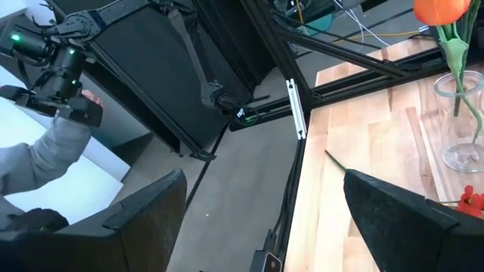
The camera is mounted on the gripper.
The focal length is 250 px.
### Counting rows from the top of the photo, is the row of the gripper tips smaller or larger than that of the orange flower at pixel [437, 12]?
The row number is larger for the gripper tips.

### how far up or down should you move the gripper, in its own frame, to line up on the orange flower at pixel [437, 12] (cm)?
Move the gripper 7.8 centimeters up.

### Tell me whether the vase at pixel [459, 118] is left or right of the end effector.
Hmm, right.

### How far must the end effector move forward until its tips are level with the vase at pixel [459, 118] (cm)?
That'd be 19.6 centimeters.

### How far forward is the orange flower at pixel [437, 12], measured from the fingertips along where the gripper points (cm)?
9.5 centimeters or so.

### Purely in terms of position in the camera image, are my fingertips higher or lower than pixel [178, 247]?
The fingertips are higher in the camera image.

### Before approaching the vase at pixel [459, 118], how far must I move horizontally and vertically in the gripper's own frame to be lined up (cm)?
Move 25.4 centimeters right and 2.9 centimeters down.

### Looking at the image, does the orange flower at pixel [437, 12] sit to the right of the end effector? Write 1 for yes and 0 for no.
1

